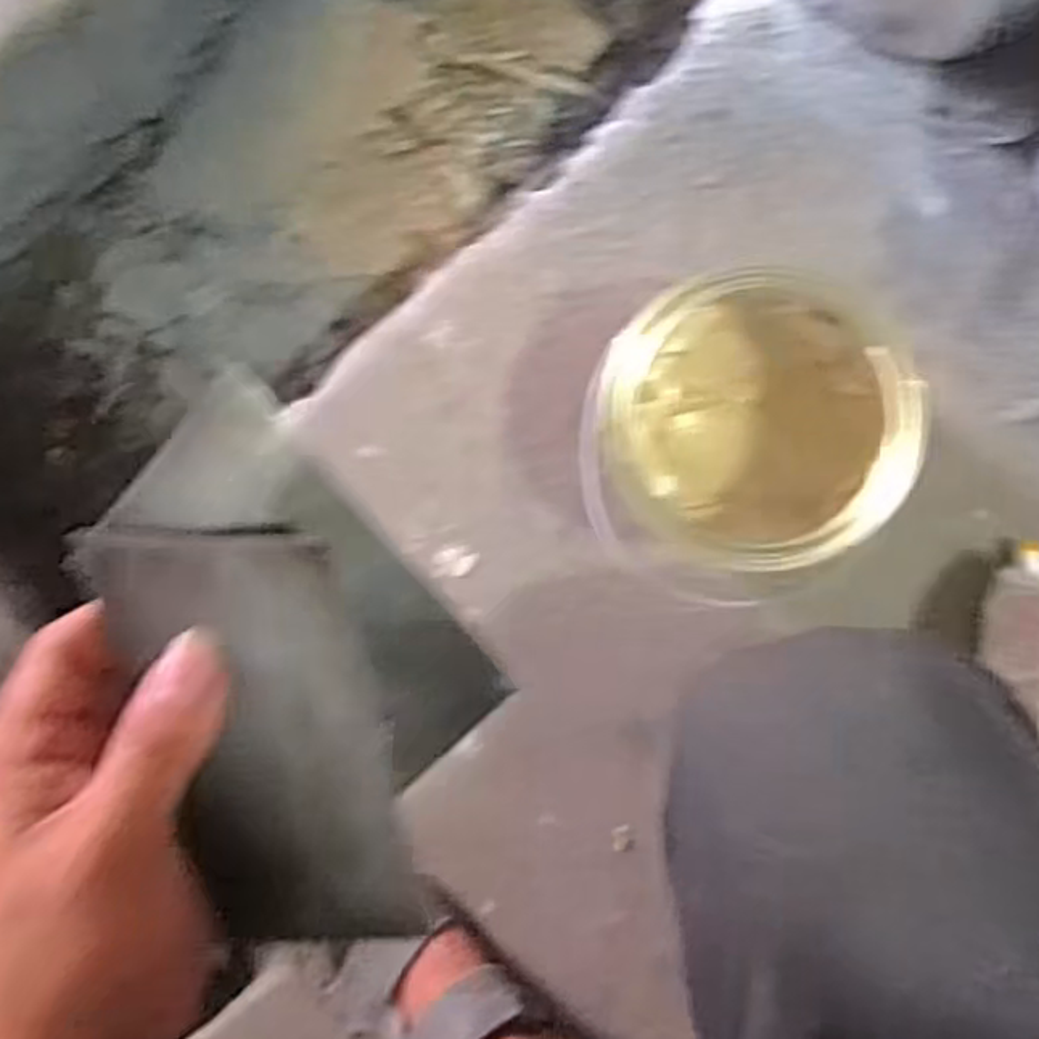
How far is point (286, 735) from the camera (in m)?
0.297
